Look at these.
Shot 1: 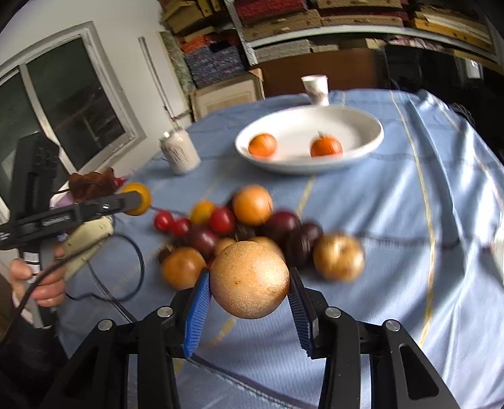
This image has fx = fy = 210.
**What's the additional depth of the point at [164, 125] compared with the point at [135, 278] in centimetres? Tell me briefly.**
That's about 125.8 cm.

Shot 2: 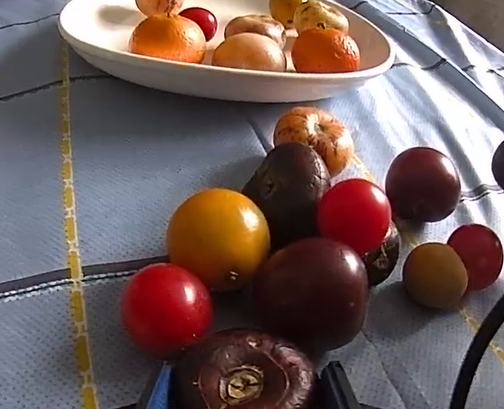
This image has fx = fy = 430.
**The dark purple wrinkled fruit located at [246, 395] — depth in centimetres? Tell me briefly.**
It's about 10.4 cm away.

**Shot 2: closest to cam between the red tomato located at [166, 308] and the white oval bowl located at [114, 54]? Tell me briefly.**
The red tomato is in front.

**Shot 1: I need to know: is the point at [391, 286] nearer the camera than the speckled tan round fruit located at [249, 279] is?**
no

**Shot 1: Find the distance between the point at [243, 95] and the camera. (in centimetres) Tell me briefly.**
It's 137.8 cm away.

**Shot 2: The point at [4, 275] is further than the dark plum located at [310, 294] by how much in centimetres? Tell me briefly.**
It's 2.3 cm deeper.

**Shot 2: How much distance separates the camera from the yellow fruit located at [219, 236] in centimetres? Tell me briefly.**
It's 14.3 cm away.

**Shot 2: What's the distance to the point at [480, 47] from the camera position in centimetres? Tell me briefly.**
Looks like 46.8 cm.

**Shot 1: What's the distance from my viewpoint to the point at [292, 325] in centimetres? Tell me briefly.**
I'd estimate 13.5 cm.

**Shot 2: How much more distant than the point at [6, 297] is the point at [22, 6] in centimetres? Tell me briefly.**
25.7 cm more distance.

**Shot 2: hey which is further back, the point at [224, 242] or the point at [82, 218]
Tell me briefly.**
That's the point at [82, 218].

